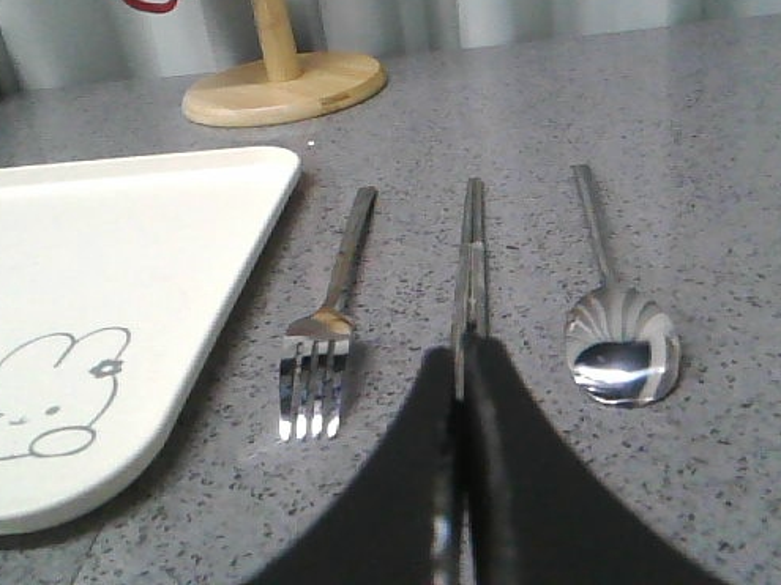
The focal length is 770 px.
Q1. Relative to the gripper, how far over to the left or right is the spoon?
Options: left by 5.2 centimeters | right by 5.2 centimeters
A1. right by 5.2 centimeters

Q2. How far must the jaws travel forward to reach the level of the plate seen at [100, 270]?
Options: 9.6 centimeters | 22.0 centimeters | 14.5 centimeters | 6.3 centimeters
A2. 22.0 centimeters

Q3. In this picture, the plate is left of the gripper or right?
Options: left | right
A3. left

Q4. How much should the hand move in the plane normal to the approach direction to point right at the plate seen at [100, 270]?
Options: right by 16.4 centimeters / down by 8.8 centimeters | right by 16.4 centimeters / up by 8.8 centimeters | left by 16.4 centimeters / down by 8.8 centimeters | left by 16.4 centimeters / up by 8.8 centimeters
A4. left by 16.4 centimeters / down by 8.8 centimeters

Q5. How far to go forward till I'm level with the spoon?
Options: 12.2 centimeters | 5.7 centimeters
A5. 12.2 centimeters

